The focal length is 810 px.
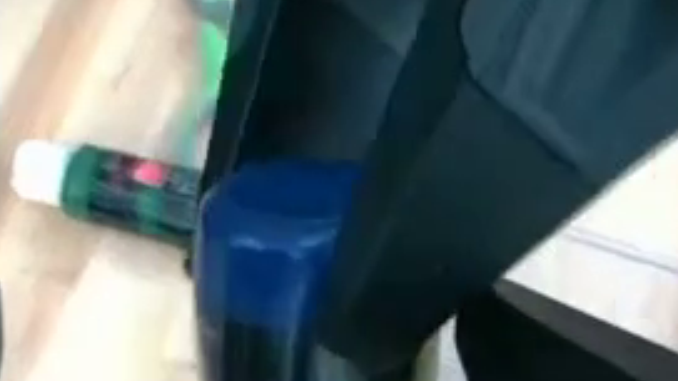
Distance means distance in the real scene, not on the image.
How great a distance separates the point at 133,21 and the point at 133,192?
0.114 m

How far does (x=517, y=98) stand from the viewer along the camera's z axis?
95 mm

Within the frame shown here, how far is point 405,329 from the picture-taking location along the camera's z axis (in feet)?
0.333

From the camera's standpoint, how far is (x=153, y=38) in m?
0.394

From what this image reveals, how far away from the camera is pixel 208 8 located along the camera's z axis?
1.317 ft

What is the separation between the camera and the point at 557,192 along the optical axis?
0.335 feet

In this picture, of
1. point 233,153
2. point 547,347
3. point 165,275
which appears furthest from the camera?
point 165,275

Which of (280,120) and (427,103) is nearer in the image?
(427,103)

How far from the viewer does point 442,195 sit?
9.6 centimetres

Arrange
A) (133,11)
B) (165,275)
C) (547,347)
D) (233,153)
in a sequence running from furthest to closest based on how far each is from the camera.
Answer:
(133,11)
(165,275)
(233,153)
(547,347)

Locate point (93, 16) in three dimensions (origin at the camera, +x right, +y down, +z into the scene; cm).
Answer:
(-12.5, -8.9, 39.8)

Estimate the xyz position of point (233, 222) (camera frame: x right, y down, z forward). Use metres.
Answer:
(-0.013, 0.004, 0.102)

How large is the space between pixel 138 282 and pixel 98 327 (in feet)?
0.084

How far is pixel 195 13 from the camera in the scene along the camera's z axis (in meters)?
0.402

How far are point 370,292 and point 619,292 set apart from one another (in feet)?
0.914

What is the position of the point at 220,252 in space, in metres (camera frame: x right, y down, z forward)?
(-0.015, 0.008, 0.101)

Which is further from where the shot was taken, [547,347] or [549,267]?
[549,267]

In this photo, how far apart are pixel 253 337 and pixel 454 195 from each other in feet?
0.097

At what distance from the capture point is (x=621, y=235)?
0.364 metres

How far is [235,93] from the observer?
12.4 cm

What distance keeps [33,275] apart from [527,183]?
28.8 centimetres

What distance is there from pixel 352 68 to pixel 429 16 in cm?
4.1

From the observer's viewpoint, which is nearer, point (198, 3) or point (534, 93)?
point (534, 93)
